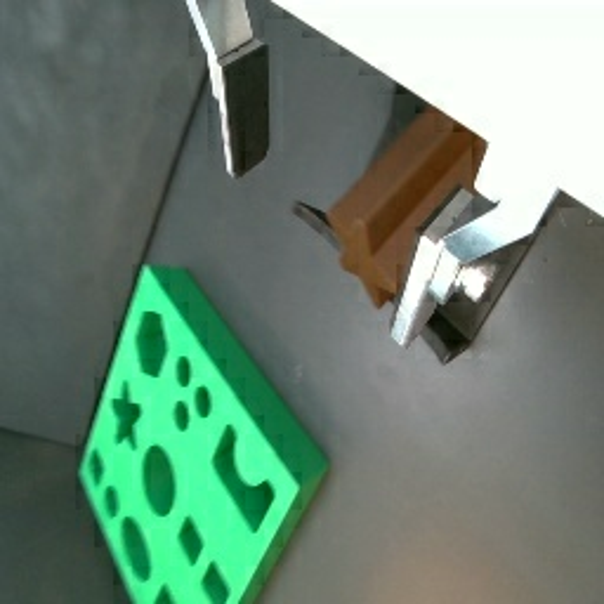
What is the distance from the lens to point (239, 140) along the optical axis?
5.60 inches

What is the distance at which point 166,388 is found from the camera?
1.170ft

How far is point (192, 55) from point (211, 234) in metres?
0.14

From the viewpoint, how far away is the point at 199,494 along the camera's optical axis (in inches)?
13.09

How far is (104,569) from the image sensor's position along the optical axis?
456 millimetres

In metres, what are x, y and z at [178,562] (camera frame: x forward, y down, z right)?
(0.348, 0.184, -0.111)

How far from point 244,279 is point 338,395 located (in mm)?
129

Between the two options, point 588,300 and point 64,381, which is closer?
point 588,300

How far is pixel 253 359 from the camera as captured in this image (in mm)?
361

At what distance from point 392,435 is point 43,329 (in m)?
0.43

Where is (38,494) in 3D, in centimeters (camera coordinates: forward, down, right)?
(47.3, 18.4, -33.1)

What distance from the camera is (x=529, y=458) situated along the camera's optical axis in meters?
0.24

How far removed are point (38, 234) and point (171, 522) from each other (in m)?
0.29

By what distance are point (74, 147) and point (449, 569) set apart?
1.511 feet

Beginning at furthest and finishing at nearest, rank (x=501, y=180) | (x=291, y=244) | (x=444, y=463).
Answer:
(x=291, y=244) → (x=444, y=463) → (x=501, y=180)

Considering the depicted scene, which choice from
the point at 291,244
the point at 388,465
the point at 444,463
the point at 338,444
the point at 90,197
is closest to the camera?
the point at 444,463

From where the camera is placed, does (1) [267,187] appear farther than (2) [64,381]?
No

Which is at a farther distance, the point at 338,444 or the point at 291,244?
the point at 291,244

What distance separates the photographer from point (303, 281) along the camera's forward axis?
13.02 inches

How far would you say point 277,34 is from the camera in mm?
345

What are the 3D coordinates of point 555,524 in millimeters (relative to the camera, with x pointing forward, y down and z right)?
(229, 103, 163)

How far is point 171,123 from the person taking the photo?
1.314 feet

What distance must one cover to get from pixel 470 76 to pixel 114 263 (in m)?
0.45
